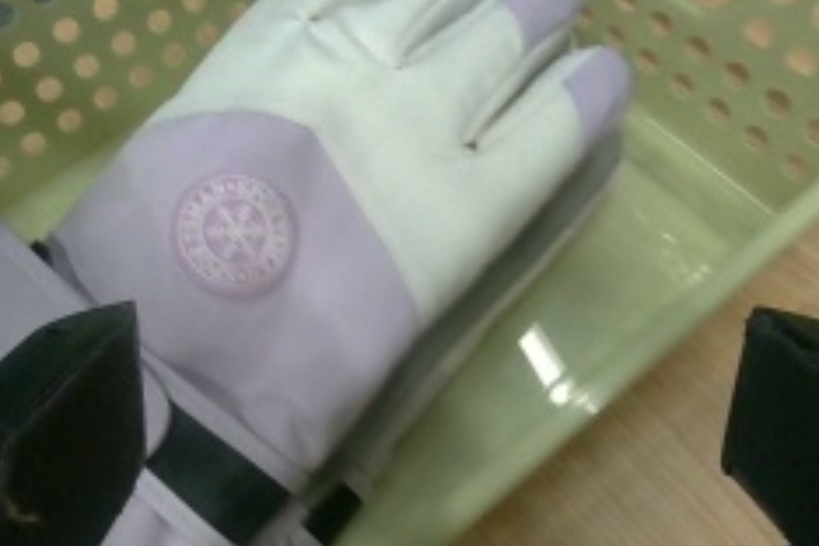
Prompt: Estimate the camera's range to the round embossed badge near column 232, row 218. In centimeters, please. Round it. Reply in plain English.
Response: The z-distance from the camera to the round embossed badge near column 232, row 218 is 18 centimeters.

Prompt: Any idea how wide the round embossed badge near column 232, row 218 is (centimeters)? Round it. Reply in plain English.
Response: The true width of the round embossed badge near column 232, row 218 is 3 centimeters.

